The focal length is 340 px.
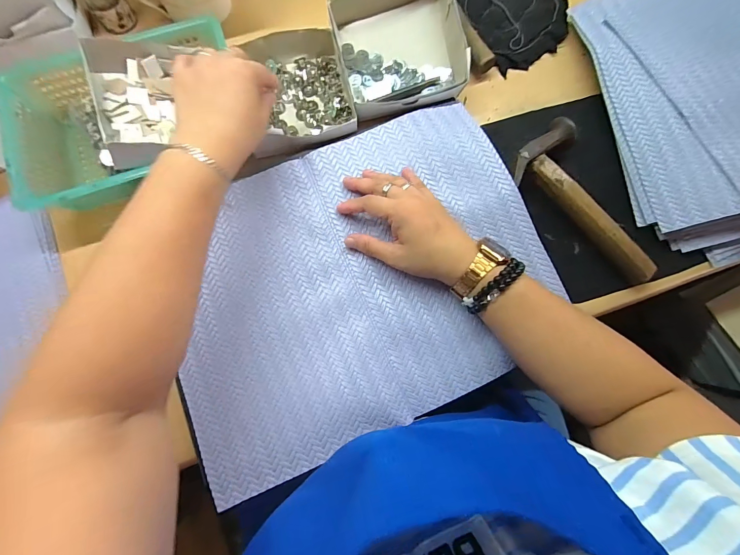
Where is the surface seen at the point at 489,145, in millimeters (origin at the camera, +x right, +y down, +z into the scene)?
(133, -147, 373)

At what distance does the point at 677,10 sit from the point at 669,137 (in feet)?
0.496

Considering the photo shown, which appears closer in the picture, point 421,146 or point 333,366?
point 333,366

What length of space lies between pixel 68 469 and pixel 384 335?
0.247m

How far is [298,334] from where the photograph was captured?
1.139ft

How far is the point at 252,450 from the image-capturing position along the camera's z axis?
324 millimetres

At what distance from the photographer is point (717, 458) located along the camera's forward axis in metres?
0.206

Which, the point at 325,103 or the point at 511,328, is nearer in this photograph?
the point at 511,328

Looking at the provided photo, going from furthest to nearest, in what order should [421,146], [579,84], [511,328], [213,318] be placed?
[579,84] > [421,146] > [213,318] > [511,328]

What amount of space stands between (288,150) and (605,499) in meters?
0.420

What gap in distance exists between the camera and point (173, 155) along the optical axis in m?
0.255

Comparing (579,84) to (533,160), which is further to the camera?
(579,84)

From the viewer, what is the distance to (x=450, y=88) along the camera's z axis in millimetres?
408

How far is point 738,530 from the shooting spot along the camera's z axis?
0.479ft

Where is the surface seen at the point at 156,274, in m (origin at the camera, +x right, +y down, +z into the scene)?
(-0.144, -0.002, 0.227)

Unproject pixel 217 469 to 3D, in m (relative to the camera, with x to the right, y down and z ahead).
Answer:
(-0.145, 0.182, 0.320)

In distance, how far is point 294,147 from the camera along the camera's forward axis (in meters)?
0.406

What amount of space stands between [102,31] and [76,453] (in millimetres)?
536

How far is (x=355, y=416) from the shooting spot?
331 millimetres

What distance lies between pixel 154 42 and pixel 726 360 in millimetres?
854

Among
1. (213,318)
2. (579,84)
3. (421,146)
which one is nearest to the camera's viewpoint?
(213,318)

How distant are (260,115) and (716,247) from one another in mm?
517

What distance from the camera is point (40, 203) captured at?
350 millimetres
